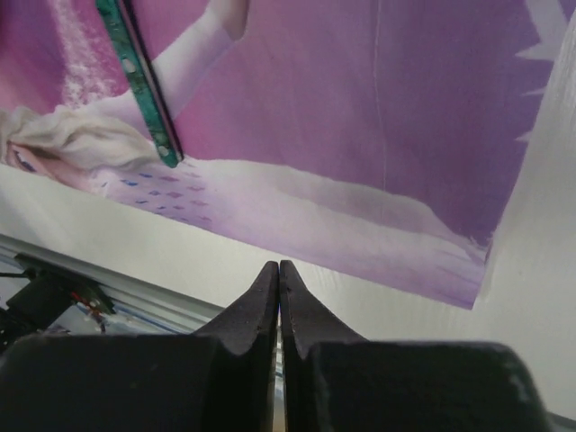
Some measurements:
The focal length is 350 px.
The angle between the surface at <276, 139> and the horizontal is 0°.
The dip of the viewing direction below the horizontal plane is 38°.
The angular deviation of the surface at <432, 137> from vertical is 88°.
